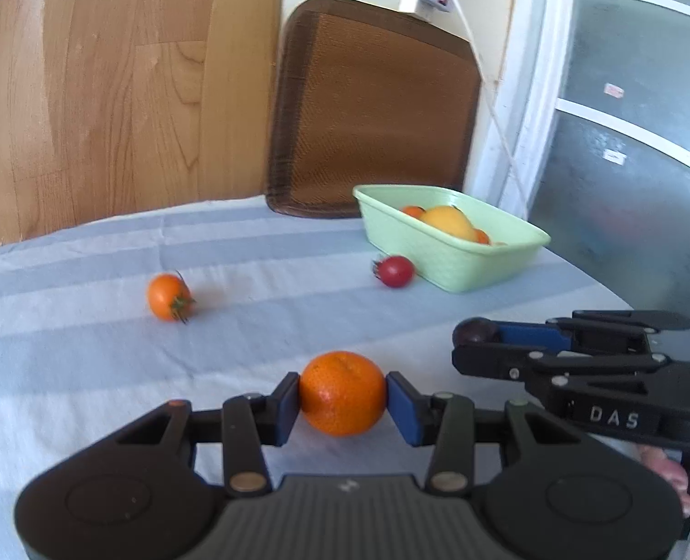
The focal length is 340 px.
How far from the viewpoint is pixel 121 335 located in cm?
18.0

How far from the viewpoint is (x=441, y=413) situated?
9.9 cm

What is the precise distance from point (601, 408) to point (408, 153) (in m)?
0.50

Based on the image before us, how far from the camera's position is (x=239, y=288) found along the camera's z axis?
0.24m

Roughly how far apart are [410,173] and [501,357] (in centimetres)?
45.7

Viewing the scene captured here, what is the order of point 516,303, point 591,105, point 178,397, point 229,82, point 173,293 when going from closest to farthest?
point 178,397 < point 173,293 < point 516,303 < point 229,82 < point 591,105

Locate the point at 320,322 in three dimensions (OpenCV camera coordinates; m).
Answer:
(-0.016, 0.028, 0.223)

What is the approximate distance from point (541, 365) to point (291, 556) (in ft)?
0.41

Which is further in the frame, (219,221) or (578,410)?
(219,221)

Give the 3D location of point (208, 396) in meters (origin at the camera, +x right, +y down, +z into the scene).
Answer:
(-0.069, 0.058, 0.156)

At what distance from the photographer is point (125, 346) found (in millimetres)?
172

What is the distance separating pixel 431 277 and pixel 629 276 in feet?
1.34

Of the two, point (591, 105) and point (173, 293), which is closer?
point (173, 293)

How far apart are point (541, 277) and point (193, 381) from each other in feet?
1.22

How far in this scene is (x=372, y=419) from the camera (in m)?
0.13

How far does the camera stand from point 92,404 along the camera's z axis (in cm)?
13.2

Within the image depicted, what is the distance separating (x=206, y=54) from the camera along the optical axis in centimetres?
32.0

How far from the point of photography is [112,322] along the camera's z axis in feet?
0.62

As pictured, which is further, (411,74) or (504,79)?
(504,79)

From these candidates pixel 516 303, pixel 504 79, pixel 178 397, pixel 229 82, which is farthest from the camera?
pixel 504 79

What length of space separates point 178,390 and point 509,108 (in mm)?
687

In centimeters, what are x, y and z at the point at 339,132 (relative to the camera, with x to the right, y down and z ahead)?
(-0.8, -20.8, 44.9)

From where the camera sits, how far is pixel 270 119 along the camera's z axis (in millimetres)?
405
